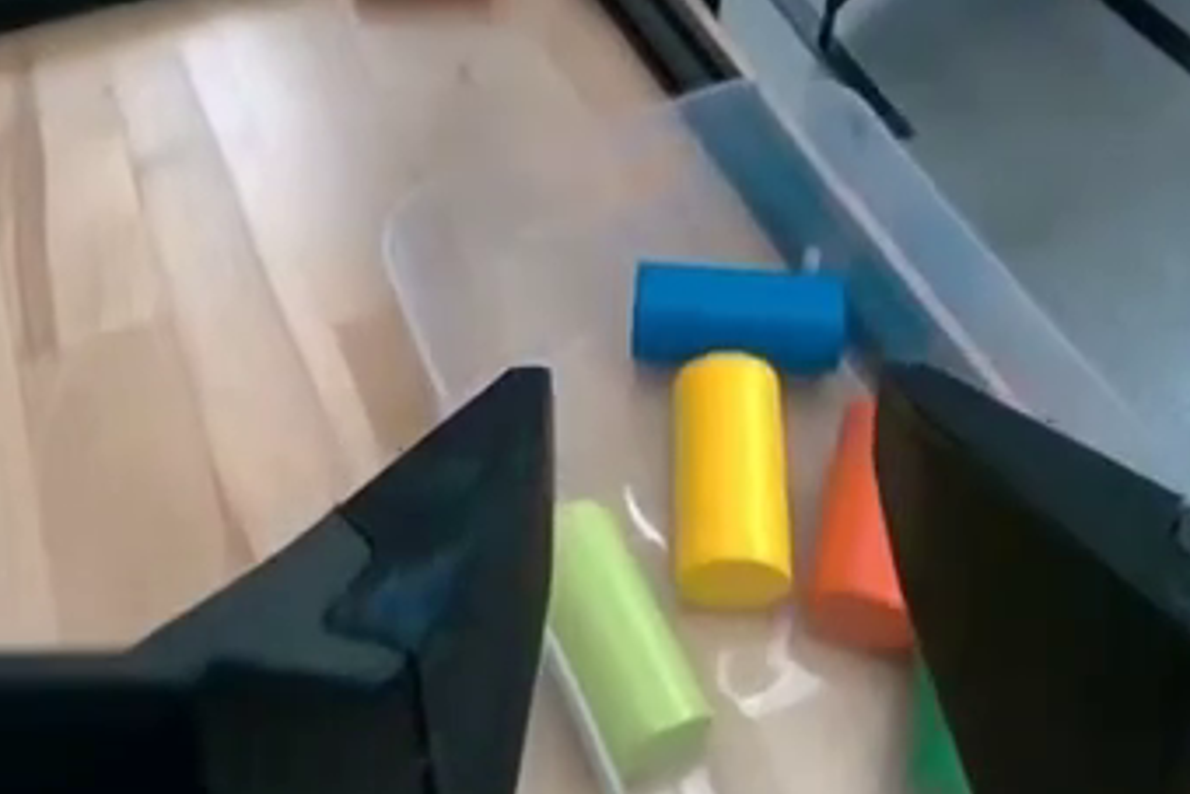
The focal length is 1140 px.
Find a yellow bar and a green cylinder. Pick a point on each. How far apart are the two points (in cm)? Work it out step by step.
Yellow bar: at (733, 515), depth ~ 28.6 cm
Green cylinder: at (635, 676), depth ~ 26.1 cm
Difference across the image ~ 4.0 cm
Depth difference = 28.6 - 26.1 = 2.5 cm
Distance = sqrt(difference across the image**2 + depth difference**2) = sqrt(4.0**2 + 2.5**2) = 4.7 cm
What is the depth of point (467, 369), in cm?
35.4
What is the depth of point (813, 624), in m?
0.296
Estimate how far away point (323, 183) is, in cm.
40.5
